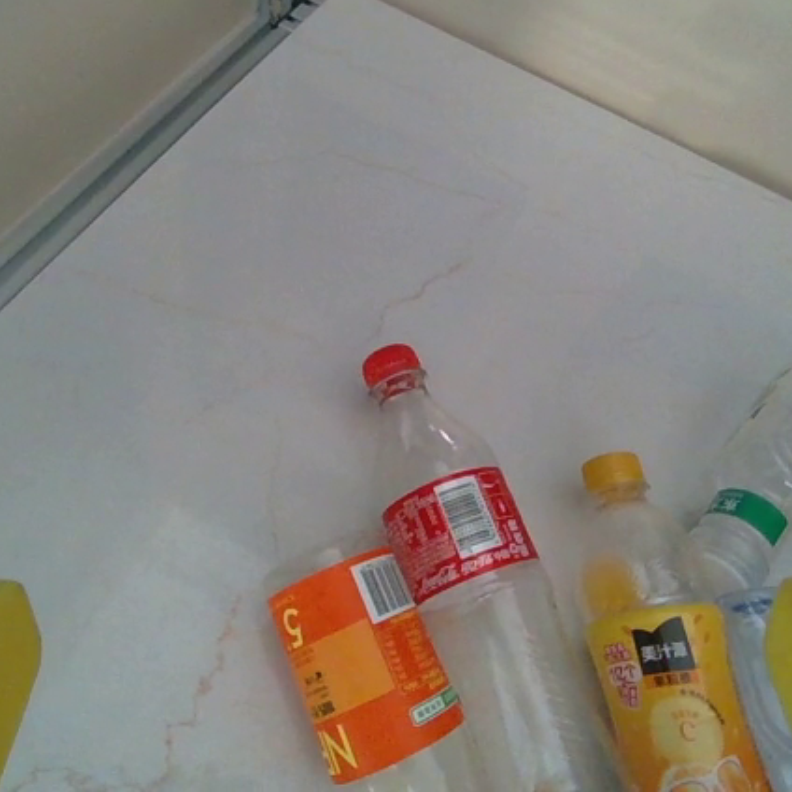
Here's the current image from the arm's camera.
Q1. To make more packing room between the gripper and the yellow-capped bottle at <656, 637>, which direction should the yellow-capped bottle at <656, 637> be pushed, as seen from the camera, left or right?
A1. right

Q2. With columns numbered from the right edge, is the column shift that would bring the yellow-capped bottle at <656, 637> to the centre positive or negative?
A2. positive

